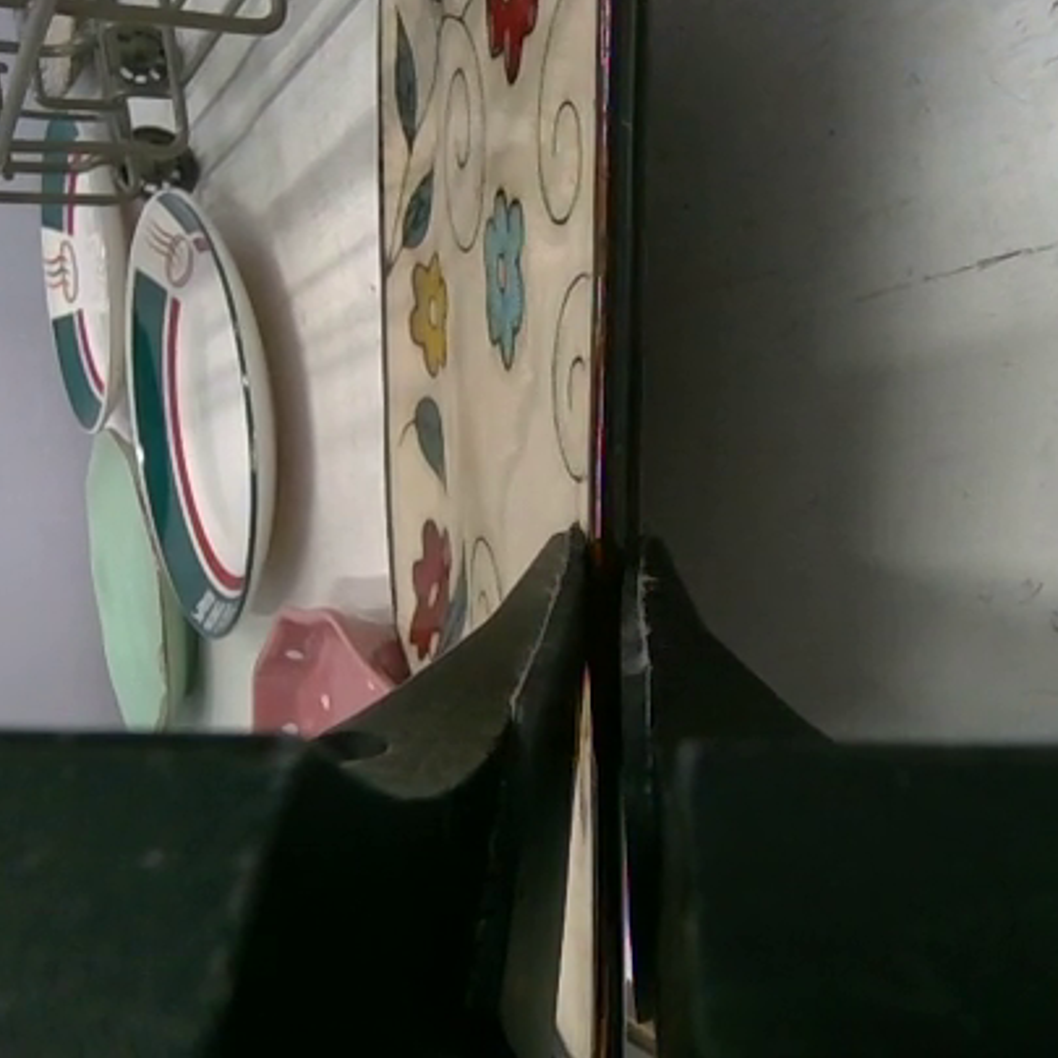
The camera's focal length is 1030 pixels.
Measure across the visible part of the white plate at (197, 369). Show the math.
Physical span ≈ 19.1 cm
Opposite edges: (177, 190), (226, 634)
Span in pixels = √((226 − 177)² + (634 − 190)²) = 447 px
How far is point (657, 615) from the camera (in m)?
0.109
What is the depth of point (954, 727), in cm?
17.3
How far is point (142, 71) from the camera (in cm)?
46.0
